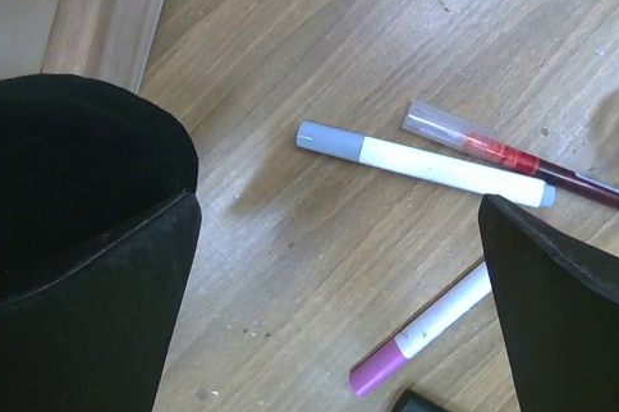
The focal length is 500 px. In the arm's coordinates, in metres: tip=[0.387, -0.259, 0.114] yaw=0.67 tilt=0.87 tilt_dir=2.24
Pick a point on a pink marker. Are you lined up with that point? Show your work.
Pink marker: at (473, 287)
Where the gripper would land if lowered vertically: (346, 181)
Offset right in the picture ≈ 0.060 m
Offset up in the picture ≈ -0.050 m
Picture right, in the arm's axes = (cos(yaw), sin(yaw)) = (cos(0.67), sin(0.67)) = (0.784, 0.621)
Picture up, in the arm's axes = (-sin(yaw), cos(yaw)) = (-0.621, 0.784)
Move = offset right * picture right + offset up * picture up = 0.060 * (0.784, 0.621) + (-0.050) * (-0.621, 0.784) = (0.078, -0.002) m
Target = tip + move = (0.387, -0.259) + (0.078, -0.002) = (0.465, -0.261) m
Distance to move = sqrt(0.078^2 + (-0.002)^2) = 0.078 m
Lined up (within 0.02 m)? 0.078 >= 0.02, so no
